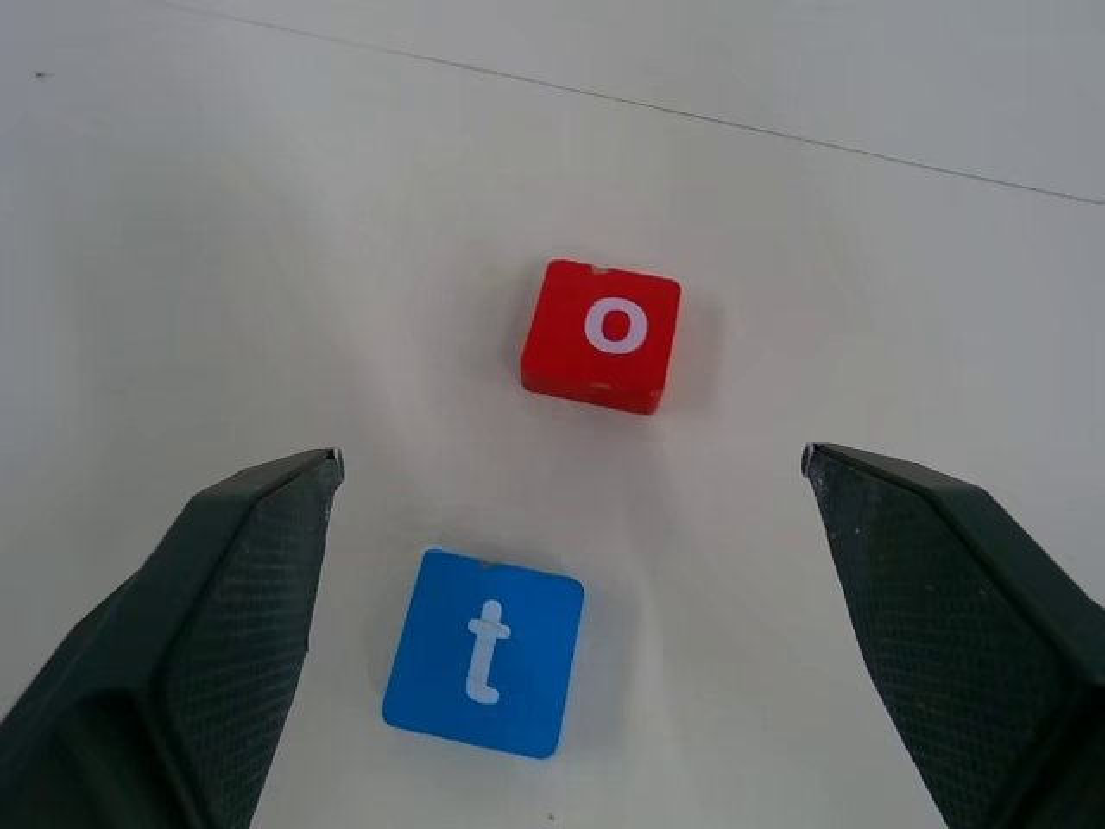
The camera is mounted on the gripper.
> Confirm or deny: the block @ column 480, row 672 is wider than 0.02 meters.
yes
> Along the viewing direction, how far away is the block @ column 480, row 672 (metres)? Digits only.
0.129
